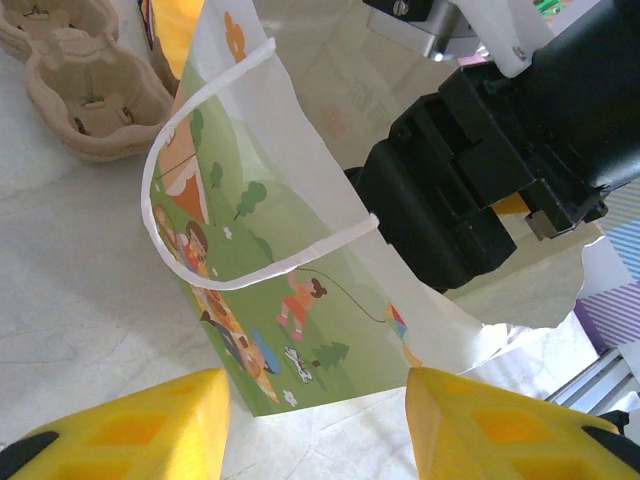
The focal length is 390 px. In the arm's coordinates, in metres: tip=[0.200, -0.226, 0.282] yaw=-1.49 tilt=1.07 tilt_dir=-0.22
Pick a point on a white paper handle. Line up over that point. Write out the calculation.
White paper handle: pixel (341, 239)
Going straight down, the gripper lands at: (146, 448)
Offset right in the picture ≈ 0.022 m
Offset up in the picture ≈ 0.058 m
Picture right, in the arm's axes = (cos(yaw), sin(yaw)) = (cos(-1.49), sin(-1.49)) = (0.081, -0.997)
Picture up, in the arm's axes = (-sin(yaw), cos(yaw)) = (0.997, 0.081)
Move = offset right × picture right + offset up × picture up = 0.022 × (0.081, -0.997) + 0.058 × (0.997, 0.081) = (0.060, -0.017) m
New position = tip + move = (0.200, -0.226) + (0.060, -0.017) = (0.260, -0.243) m
Length of the move = √(0.060² + (-0.017)²) = 0.062 m
Already lined up (within 0.02 m)? 0.062 ≥ 0.02, so no
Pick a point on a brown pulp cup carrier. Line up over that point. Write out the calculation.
Brown pulp cup carrier: pixel (98, 95)
Going straight down, the gripper lands at: (146, 448)
Offset right in the picture ≈ -0.109 m
Offset up in the picture ≈ 0.292 m
Picture right, in the arm's axes = (cos(yaw), sin(yaw)) = (cos(-1.49), sin(-1.49)) = (0.081, -0.997)
Picture up, in the arm's axes = (-sin(yaw), cos(yaw)) = (0.997, 0.081)
Move = offset right × picture right + offset up × picture up = -0.109 × (0.081, -0.997) + 0.292 × (0.997, 0.081) = (0.282, 0.132) m
New position = tip + move = (0.200, -0.226) + (0.282, 0.132) = (0.482, -0.094) m
Length of the move = √(0.282² + 0.132²) = 0.311 m
Already lined up (within 0.02 m)? 0.311 ≥ 0.02, so no
